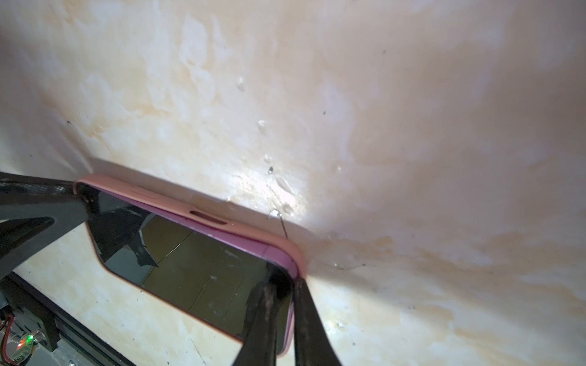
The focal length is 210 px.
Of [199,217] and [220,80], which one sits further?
[199,217]

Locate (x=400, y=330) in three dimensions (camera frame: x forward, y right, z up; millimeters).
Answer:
(91, 51, -65)

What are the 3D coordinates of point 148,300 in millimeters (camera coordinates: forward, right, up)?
(157, -104, -91)

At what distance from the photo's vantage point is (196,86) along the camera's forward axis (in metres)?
0.083

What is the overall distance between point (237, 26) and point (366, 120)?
0.053m

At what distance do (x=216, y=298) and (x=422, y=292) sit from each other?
99 mm

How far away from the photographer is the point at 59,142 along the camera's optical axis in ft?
0.416

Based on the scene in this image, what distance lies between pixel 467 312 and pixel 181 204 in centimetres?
13.1

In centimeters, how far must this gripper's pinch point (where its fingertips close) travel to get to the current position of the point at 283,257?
1.6

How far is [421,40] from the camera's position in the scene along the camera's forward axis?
0.057 meters

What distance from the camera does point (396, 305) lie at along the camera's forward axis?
0.087m

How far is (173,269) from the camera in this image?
11.8 centimetres

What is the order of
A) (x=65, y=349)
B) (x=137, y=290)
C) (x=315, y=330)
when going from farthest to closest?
1. (x=65, y=349)
2. (x=137, y=290)
3. (x=315, y=330)

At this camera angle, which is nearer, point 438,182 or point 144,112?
point 438,182

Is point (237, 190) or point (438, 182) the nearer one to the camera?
point (438, 182)

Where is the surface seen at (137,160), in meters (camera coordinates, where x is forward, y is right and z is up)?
(0.109, -0.078, 0.007)

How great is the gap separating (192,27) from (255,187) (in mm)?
62

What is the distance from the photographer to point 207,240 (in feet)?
0.326

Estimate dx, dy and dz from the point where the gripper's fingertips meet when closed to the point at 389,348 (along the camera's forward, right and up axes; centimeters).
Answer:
(0.2, 5.0, -2.6)

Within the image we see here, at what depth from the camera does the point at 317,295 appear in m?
0.099

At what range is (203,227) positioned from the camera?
0.321 ft

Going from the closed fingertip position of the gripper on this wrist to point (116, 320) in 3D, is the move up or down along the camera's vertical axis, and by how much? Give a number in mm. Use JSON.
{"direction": "down", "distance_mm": 77}

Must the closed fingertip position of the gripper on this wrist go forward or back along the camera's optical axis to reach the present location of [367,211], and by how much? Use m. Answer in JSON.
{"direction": "back", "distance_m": 0.017}

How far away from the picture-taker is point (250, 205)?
94 mm

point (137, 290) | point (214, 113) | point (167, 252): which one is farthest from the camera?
point (137, 290)

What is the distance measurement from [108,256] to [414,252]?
18.1cm

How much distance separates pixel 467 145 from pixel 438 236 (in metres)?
0.031
